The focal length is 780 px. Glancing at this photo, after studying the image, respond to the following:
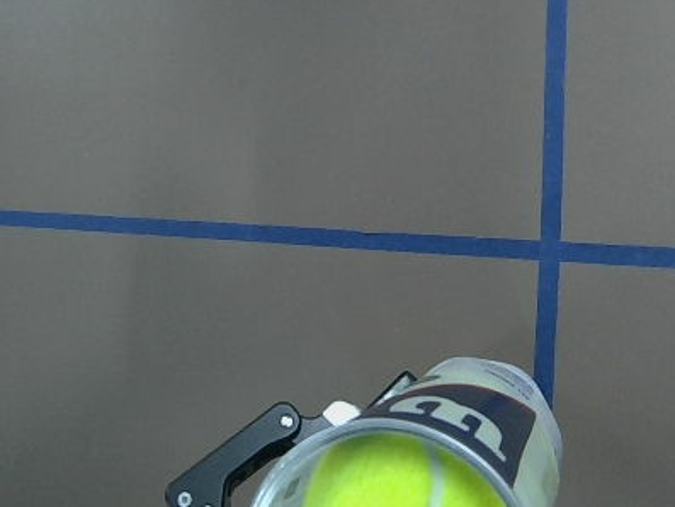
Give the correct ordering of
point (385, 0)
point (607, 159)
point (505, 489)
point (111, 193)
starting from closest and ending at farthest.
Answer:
1. point (505, 489)
2. point (607, 159)
3. point (385, 0)
4. point (111, 193)

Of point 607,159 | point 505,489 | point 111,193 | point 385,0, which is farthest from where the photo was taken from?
point 111,193

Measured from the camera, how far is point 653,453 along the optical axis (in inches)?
15.03

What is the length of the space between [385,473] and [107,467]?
0.335 metres

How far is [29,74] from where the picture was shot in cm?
49.6

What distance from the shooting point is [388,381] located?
422mm

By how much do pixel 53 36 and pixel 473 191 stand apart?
28.6 cm

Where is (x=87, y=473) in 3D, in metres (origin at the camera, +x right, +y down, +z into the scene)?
(-0.151, 0.132, 0.479)

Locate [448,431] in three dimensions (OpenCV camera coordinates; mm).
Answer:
(26, 41, 186)

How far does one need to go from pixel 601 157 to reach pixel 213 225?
0.216 m

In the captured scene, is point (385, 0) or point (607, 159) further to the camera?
point (385, 0)

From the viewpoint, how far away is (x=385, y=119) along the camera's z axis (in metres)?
0.424

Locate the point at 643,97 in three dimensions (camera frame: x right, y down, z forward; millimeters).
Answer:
(150, -77, 384)

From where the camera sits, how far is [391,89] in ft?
1.387

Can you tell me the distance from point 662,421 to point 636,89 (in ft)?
0.527

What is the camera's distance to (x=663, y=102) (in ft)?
1.249

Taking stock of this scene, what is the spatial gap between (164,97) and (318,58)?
10.0 centimetres

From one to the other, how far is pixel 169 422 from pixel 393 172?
19.6cm

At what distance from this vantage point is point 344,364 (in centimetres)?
43.0

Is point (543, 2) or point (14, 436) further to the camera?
point (14, 436)

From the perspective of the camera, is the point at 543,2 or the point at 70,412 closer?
the point at 543,2

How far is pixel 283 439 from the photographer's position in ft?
0.921

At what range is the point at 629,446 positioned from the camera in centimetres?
38.5
